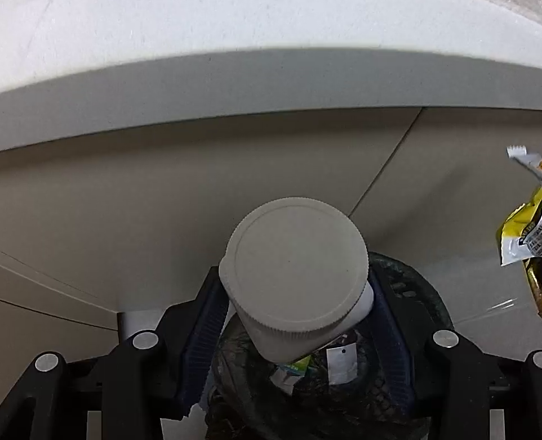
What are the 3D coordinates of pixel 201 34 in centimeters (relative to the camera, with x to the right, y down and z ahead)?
(-2.6, -6.7, 11.2)

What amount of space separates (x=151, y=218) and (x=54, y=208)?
0.083 meters

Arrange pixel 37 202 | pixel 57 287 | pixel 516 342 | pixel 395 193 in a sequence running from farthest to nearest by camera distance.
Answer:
pixel 516 342 → pixel 57 287 → pixel 395 193 → pixel 37 202

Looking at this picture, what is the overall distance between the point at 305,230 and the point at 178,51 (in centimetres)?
7.7

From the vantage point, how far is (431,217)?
0.402 metres

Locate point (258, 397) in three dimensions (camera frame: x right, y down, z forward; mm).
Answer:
(-17, 211, 374)

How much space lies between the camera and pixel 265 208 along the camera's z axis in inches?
3.58

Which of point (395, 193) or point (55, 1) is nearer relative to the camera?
point (55, 1)

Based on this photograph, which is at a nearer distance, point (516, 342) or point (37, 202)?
point (37, 202)

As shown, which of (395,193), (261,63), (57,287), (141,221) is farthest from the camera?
(57,287)

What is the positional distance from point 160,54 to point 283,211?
7.2 centimetres

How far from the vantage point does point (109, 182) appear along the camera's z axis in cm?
21.3

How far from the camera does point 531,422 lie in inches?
1.81

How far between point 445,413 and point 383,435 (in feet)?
1.361

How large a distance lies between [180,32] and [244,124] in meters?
0.074

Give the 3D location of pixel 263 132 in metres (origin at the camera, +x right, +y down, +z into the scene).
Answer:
(-0.005, -0.049, 0.192)

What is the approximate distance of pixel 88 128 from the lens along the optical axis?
0.131 m

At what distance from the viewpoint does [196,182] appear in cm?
23.3

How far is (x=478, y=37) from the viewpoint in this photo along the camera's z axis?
0.128 m

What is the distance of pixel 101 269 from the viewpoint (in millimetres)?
406

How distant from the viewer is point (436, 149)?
23.8cm

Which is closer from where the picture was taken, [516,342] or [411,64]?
[411,64]

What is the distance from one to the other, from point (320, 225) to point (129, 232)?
25.4 cm
